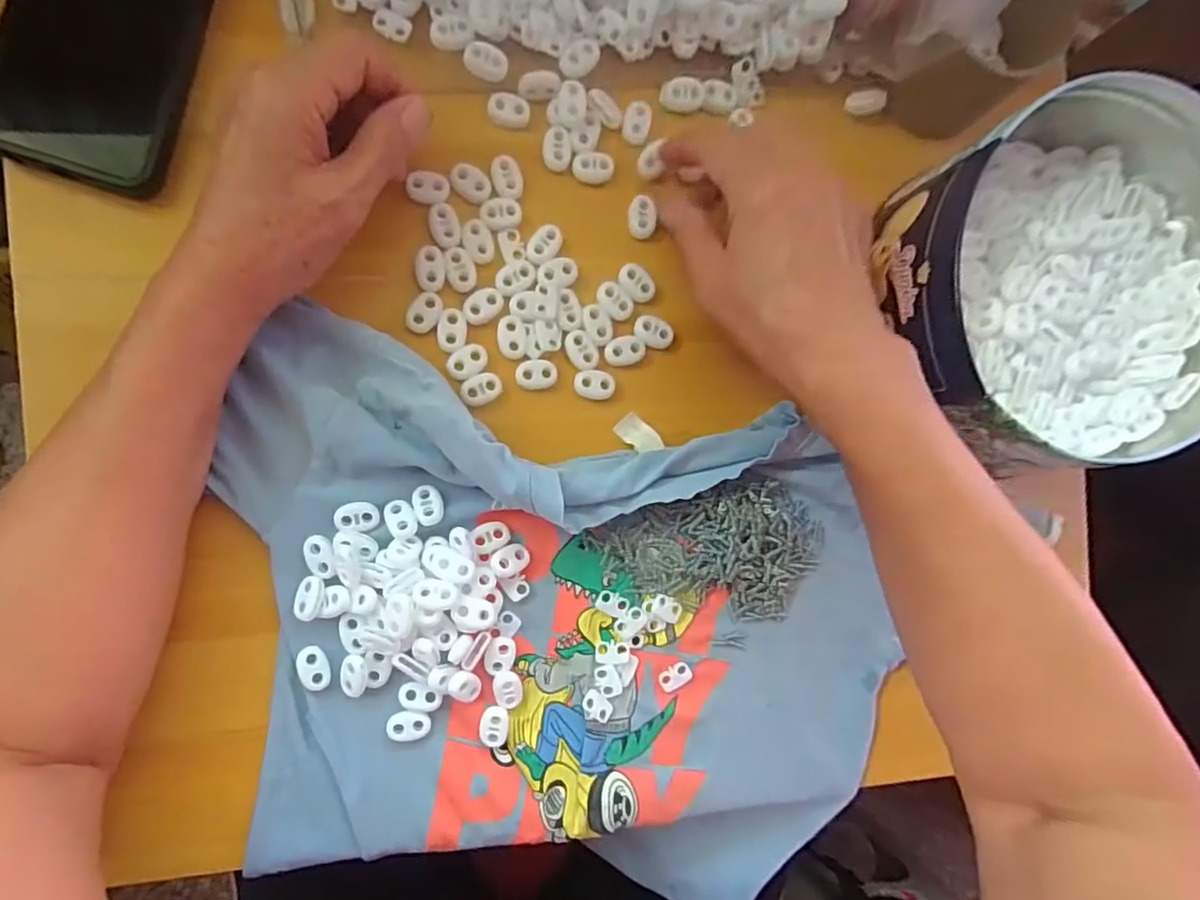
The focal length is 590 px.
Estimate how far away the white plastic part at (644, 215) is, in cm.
32.6
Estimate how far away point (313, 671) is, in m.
0.299
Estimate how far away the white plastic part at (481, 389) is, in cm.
31.3
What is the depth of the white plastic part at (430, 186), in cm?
30.7
